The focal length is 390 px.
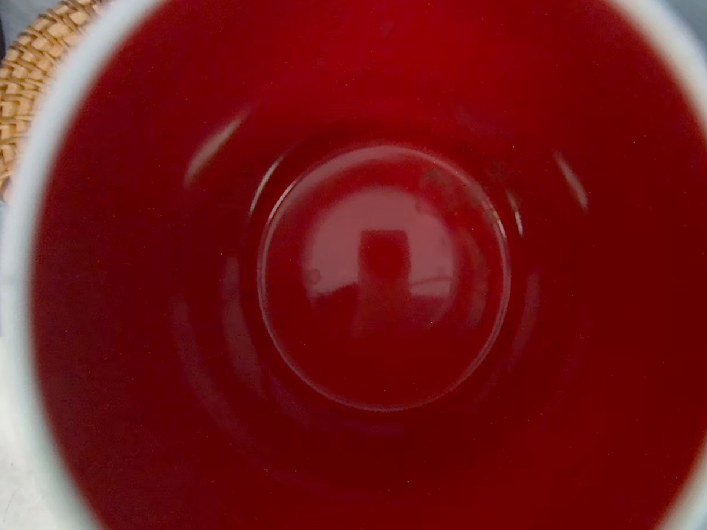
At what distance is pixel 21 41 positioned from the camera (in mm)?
165

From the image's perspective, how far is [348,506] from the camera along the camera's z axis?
0.074 m

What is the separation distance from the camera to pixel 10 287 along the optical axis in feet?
0.151

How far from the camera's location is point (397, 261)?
12.1 cm

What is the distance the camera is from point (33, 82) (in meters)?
0.165

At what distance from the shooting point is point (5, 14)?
17.1 cm

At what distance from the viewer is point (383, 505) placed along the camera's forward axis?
80 mm

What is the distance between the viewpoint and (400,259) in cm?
12.1
